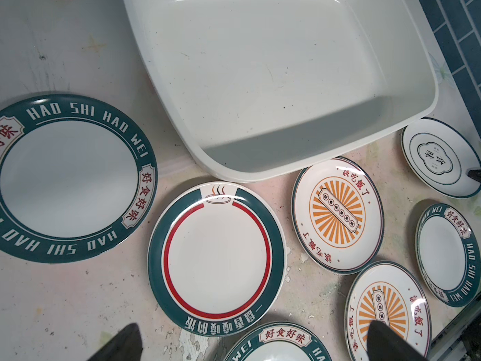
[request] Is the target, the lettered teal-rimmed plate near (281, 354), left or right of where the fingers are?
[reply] right
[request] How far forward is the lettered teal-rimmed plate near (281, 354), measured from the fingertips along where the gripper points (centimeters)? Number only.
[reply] 12.9
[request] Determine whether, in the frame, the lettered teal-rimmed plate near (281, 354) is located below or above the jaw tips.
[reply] below
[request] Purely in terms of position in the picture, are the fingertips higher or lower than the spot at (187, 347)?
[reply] higher
